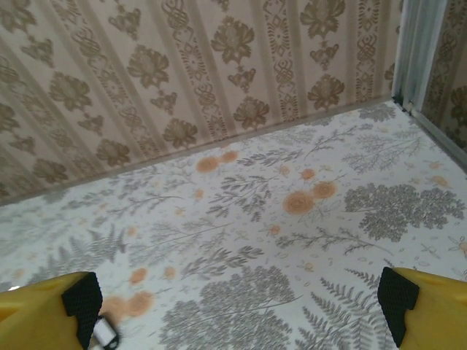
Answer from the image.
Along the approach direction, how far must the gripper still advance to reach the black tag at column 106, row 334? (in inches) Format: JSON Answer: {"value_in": 6.0}
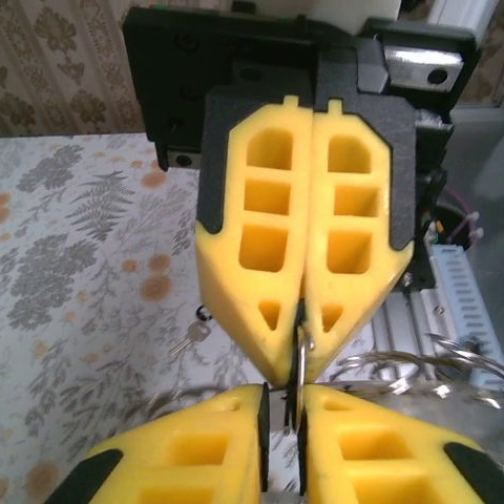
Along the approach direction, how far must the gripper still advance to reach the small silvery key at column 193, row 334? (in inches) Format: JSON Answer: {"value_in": 11.9}
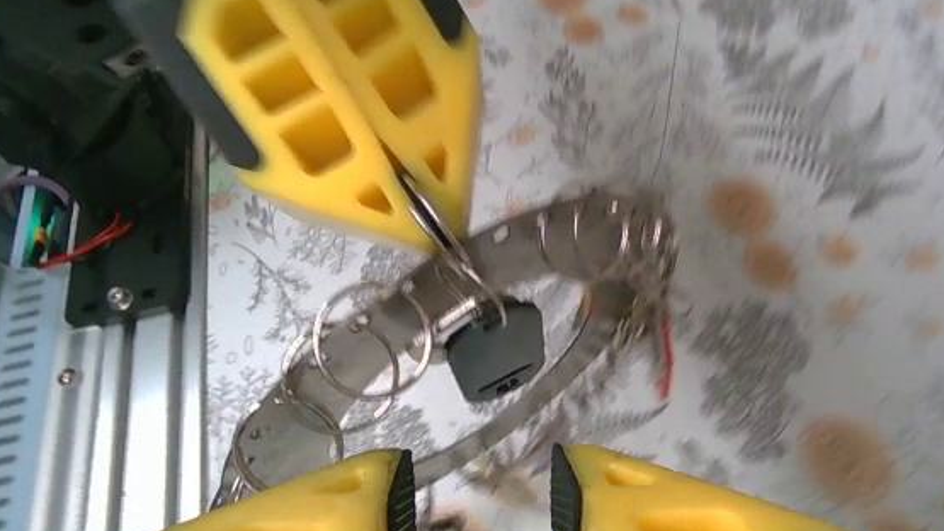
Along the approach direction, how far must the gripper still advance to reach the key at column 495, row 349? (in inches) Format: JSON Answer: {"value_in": 1.7}
